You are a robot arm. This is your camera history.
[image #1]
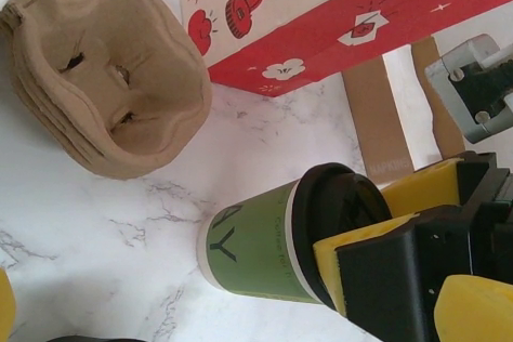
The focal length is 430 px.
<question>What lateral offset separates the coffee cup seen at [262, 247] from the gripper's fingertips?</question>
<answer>0.8 inches to the right.</answer>
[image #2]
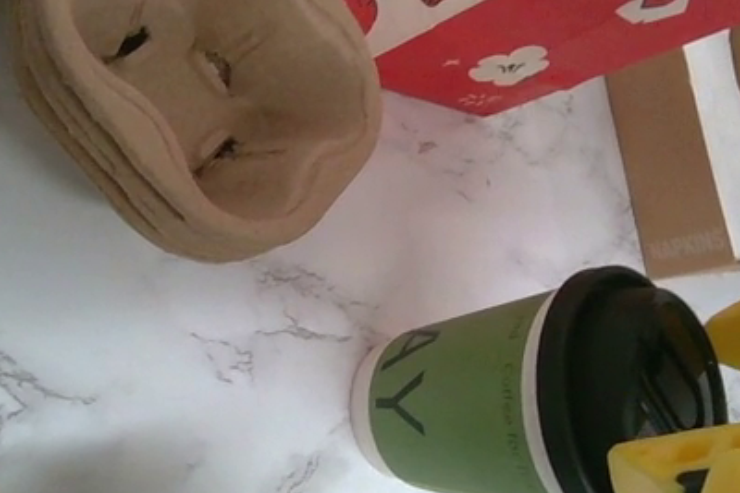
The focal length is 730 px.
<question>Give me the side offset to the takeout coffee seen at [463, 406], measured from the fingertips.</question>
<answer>For the takeout coffee seen at [463, 406]: 1.5 inches to the right.</answer>
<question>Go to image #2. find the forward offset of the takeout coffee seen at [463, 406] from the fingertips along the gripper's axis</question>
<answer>Roughly 4.6 inches.</answer>
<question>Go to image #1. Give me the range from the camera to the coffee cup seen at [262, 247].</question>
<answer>The camera is 10.1 inches from the coffee cup seen at [262, 247].</answer>
